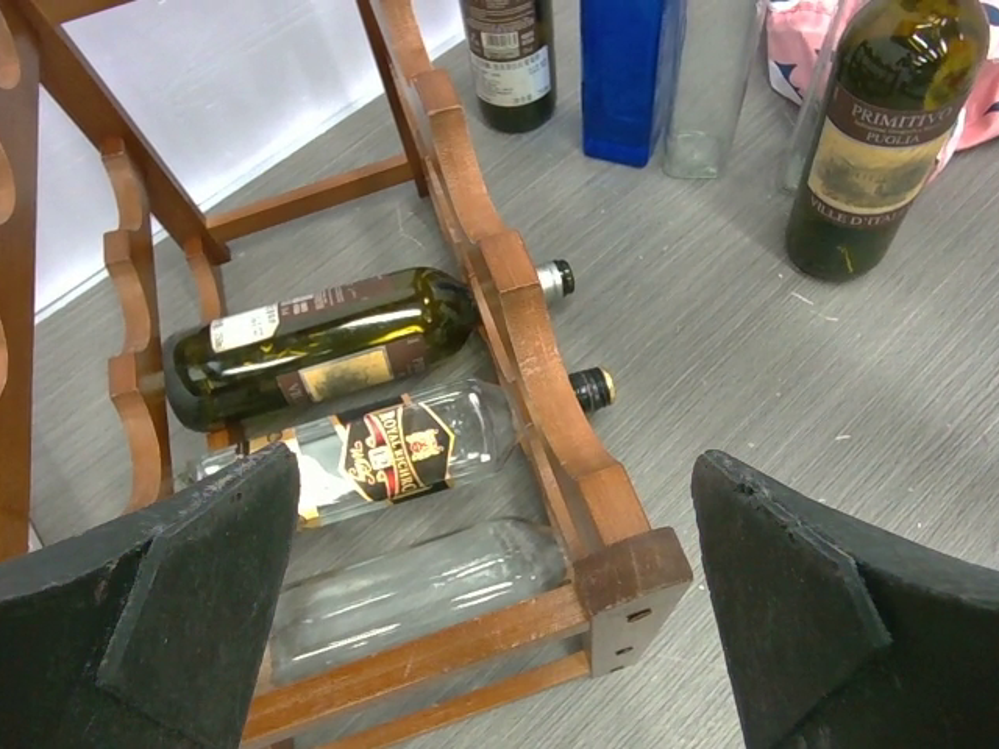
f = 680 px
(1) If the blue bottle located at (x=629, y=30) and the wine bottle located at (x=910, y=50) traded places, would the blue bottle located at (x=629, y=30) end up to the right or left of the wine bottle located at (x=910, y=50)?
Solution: right
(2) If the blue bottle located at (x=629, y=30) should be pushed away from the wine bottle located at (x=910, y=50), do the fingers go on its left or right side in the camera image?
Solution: right
